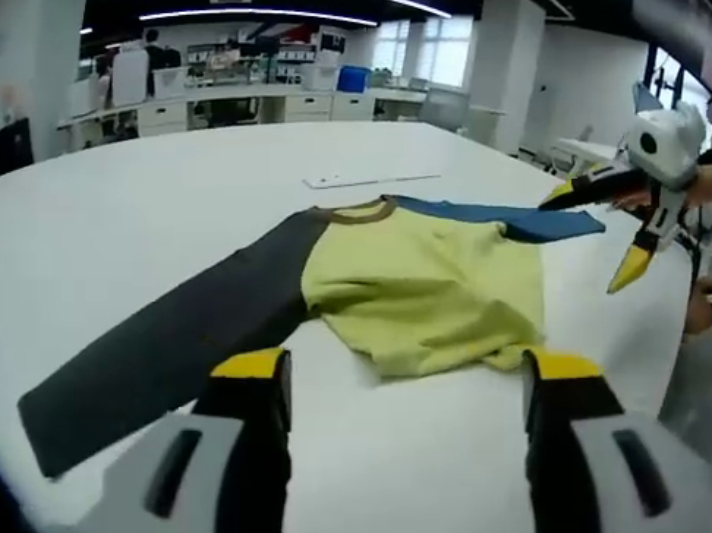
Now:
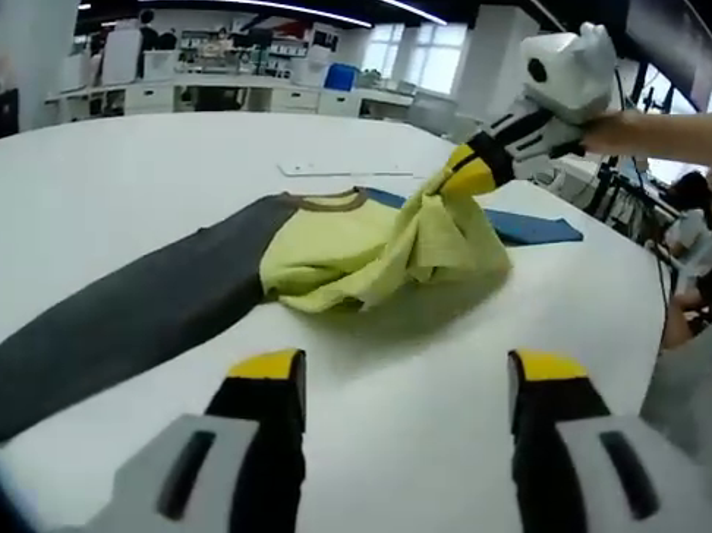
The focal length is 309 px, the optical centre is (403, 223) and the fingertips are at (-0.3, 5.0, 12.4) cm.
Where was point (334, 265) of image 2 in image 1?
[371, 278]
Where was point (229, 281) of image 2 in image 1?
[273, 301]
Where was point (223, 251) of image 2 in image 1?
[263, 271]
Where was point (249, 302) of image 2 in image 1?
[295, 320]
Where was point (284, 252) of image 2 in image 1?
[322, 268]
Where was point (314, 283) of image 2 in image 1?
[353, 298]
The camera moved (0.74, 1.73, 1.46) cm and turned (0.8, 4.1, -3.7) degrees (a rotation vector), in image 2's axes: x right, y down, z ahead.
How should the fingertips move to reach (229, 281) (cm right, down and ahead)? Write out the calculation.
In image 1: (273, 301)
Lens distortion: large, but it has little effect on this depth
With the camera's turn undone = (273, 301) rotated by (-0.8, -4.1, 3.7) degrees = (240, 299)
Shift in y = 299 - 281 = 18 px
Pixels from centre = 299 - 223 = 76 px
Depth = (focal length · move down - pixels from centre · move ahead) / shift = (309 · 1.73 - 76 · 1.46) / 18 = (534.57 - 110.96) / 18 = 423.61 / 18 = 23.5 cm
Right of the camera ≈ -15.1 cm
Down from the camera ≈ 5.1 cm
From the fingertips = (right, down, depth) - fingertips = (-15.1, 5.1, 23.5) - (-0.3, 5.0, 12.4) = (-14.8, 0.1, 11.1) cm
Is that point where the fingertips would close? no
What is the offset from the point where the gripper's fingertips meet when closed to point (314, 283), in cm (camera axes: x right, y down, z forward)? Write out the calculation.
In image 1: (353, 298)
Lens distortion: small
With the camera's turn undone = (353, 298) rotated by (-0.8, -4.1, 3.7) degrees = (325, 300)
Shift in y = 300 - 283 = 17 px
Pixels from centre = 300 - 223 = 77 px
Depth = (focal length · move down - pixels from centre · move ahead) / shift = (309 · 1.73 - 77 · 1.46) / 17 = (534.57 - 112.42) / 17 = 422.15 / 17 = 24.8 cm
Right of the camera ≈ -7.5 cm
Down from the camera ≈ 5.1 cm
From the fingertips = (right, down, depth) - fingertips = (-7.5, 5.1, 24.8) - (-0.3, 5.0, 12.4) = (-7.2, 0.1, 12.4) cm
Is that point where the fingertips would close? no
